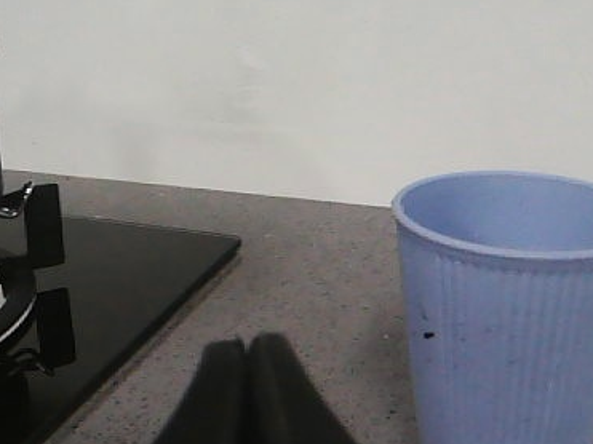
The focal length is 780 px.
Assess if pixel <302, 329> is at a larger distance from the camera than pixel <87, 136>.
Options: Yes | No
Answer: No
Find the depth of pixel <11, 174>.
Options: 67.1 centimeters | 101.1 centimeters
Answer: 67.1 centimeters
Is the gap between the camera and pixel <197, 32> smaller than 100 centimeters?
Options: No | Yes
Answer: Yes
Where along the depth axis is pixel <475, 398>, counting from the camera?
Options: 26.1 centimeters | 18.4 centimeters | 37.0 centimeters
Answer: 26.1 centimeters
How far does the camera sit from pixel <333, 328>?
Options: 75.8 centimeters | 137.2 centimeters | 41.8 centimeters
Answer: 41.8 centimeters
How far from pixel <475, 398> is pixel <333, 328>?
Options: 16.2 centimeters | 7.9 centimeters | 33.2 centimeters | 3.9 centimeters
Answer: 16.2 centimeters
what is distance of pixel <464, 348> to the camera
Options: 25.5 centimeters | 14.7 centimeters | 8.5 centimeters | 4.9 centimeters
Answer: 25.5 centimeters
